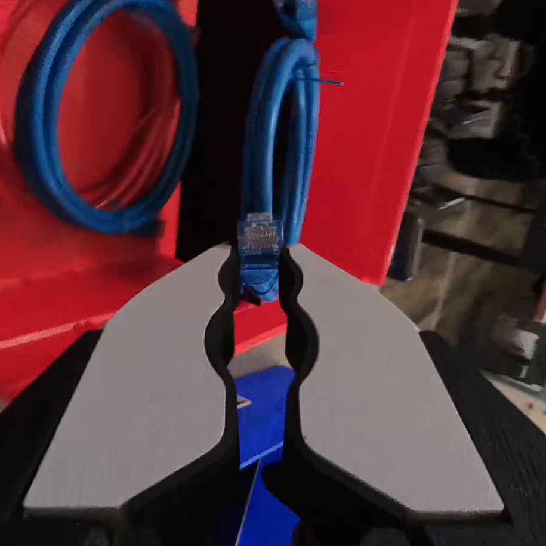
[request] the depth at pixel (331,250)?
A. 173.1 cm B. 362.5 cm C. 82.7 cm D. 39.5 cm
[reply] D
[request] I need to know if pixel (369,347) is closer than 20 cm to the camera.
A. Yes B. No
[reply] A
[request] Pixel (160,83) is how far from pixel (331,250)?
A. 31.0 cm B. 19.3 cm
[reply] B
